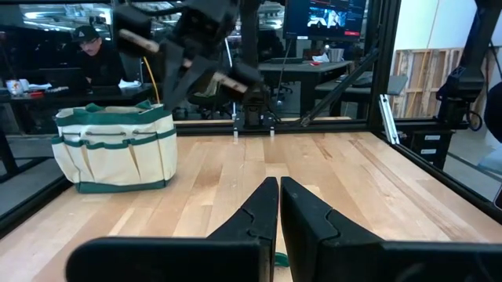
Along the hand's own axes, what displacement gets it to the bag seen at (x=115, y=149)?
Left by 0.237 meters, down by 0.095 meters, forward by 0.290 meters.
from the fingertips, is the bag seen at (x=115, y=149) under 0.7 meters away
Yep.
